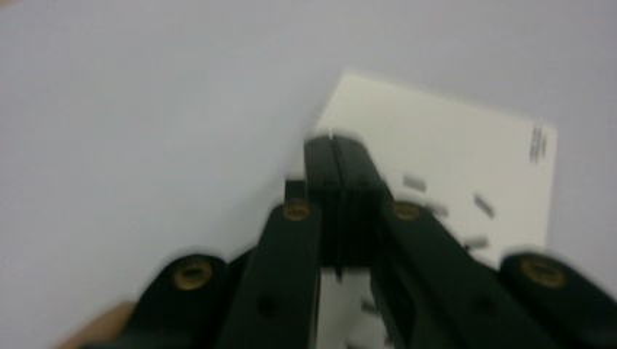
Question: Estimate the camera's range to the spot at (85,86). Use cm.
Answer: It's 19 centimetres away.

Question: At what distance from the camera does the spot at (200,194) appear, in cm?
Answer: Approximately 15 centimetres.

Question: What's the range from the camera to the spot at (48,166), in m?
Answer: Depth: 0.16 metres.

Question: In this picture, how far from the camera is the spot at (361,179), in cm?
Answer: I'd estimate 9 centimetres.

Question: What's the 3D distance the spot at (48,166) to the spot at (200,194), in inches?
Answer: Estimated: 3 inches.

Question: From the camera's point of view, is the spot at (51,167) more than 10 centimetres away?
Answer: yes

